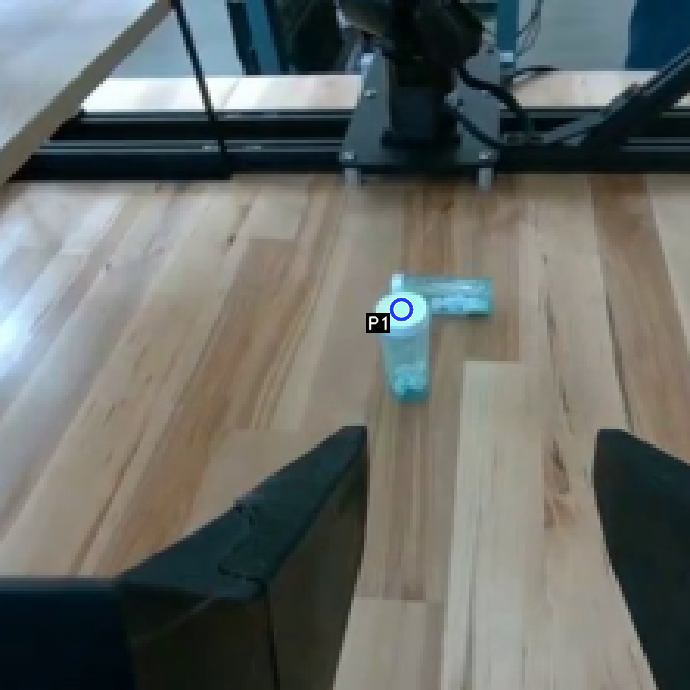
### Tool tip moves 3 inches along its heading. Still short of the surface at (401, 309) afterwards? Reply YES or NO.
YES

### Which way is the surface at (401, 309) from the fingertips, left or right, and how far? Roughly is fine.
1 inch to the left

